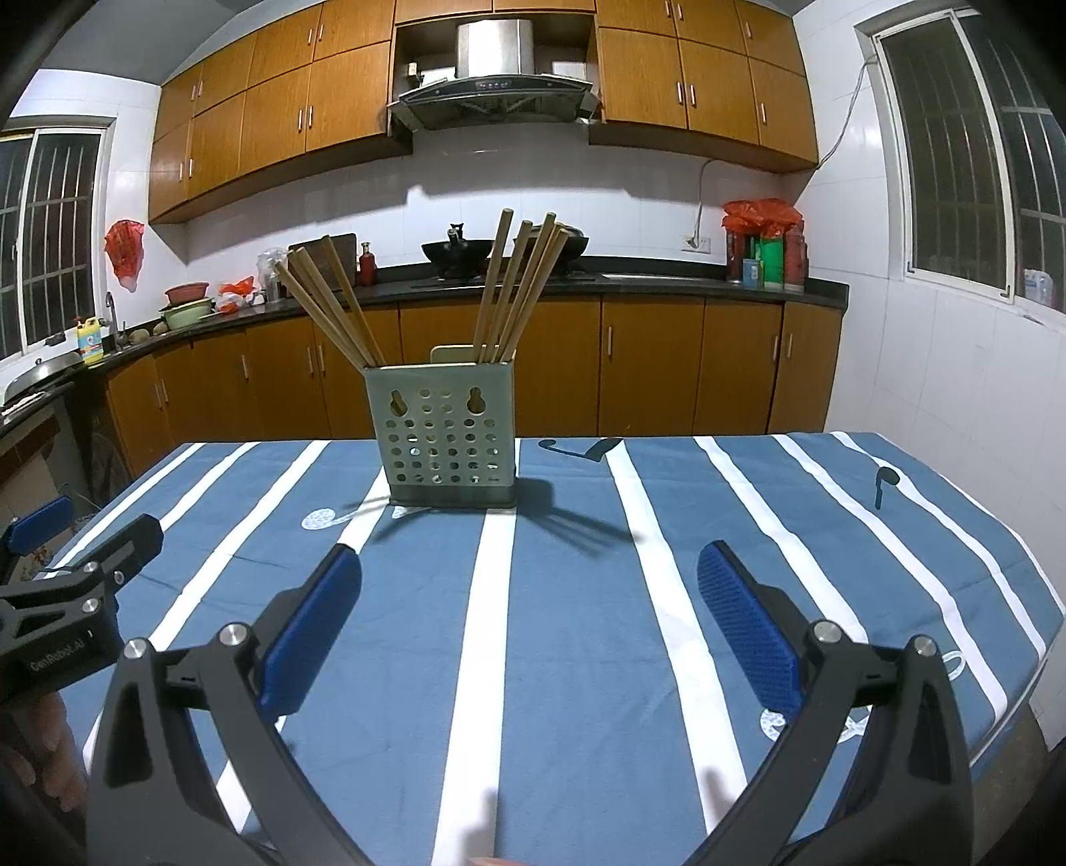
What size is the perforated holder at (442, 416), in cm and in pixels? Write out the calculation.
Physical size ≈ 15.6 cm
Opposite edges: (438, 346), (442, 506)
Size in pixels = √((442 - 438)² + (506 - 346)²) = 160 px
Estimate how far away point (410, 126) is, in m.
1.49
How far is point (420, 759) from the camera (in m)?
0.16
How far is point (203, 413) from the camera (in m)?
1.56
